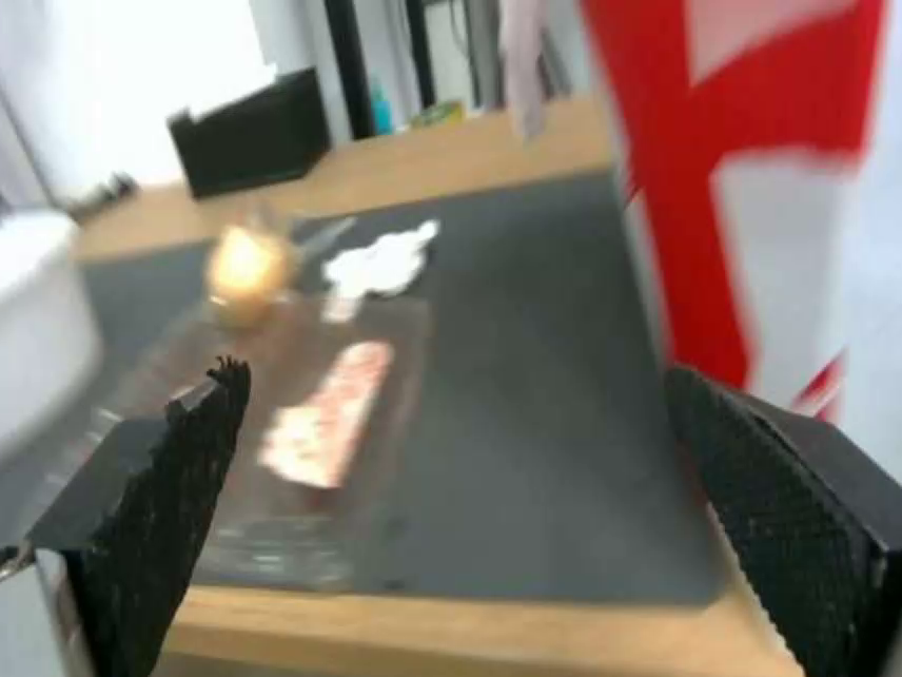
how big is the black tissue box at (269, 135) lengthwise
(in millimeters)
231 mm
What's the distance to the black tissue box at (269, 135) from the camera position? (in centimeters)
76.7 cm
